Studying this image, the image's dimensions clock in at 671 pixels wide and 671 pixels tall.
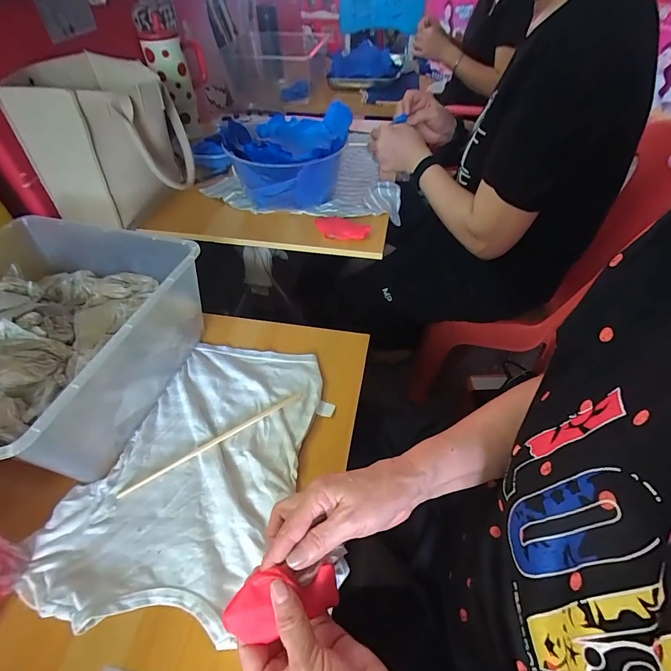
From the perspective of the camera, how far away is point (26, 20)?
640mm

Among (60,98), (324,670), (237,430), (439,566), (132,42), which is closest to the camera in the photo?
(324,670)

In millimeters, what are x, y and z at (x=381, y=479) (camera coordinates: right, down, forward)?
(38, 119, 309)

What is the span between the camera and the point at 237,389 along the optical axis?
1.617 feet

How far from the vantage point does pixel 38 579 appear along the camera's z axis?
0.353 meters

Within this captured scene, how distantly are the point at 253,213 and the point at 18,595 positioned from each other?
0.613 metres

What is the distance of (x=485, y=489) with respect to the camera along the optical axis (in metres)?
0.360

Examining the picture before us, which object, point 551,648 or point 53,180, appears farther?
point 53,180

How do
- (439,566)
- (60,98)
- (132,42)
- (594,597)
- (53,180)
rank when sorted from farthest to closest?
(132,42), (53,180), (60,98), (439,566), (594,597)

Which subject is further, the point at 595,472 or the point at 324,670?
the point at 324,670

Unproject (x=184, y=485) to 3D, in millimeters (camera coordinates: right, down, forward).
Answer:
(-167, 166, 412)

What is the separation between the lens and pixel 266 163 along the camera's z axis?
24.01 inches

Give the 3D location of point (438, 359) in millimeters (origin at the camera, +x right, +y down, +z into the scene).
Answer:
(238, 56, 860)

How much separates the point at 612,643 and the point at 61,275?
700mm

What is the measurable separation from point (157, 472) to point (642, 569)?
42.6cm

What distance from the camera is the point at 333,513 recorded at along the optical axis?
0.299 metres

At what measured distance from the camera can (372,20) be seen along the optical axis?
87.77 inches

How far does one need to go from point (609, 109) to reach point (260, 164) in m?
0.514

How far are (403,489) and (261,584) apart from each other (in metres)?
0.131

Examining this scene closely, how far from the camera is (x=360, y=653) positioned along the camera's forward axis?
273 mm

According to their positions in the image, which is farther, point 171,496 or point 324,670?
point 171,496

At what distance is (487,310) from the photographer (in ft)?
2.491

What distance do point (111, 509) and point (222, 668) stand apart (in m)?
0.189
